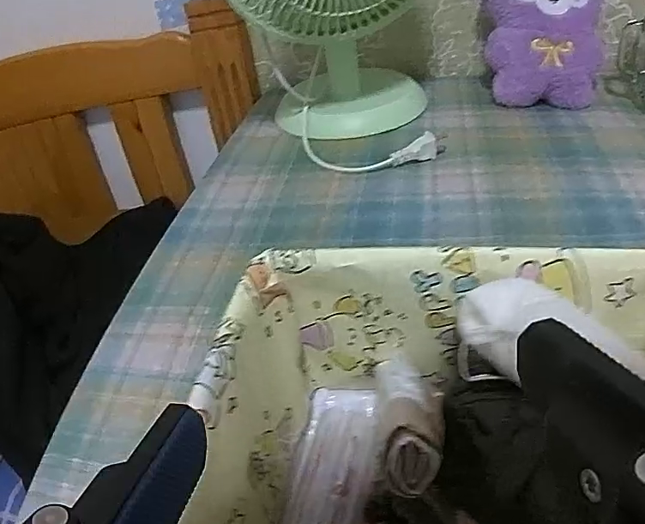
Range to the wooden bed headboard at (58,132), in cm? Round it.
The camera is 77 cm from the wooden bed headboard at (58,132).

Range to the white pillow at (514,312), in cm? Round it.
I'd estimate 17 cm.

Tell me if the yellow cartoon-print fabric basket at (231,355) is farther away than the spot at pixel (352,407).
no

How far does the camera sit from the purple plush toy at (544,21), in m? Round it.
Approximately 0.49 m.

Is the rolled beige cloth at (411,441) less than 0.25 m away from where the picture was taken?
yes

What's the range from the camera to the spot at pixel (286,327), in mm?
The camera is 240 mm from the spot at pixel (286,327).

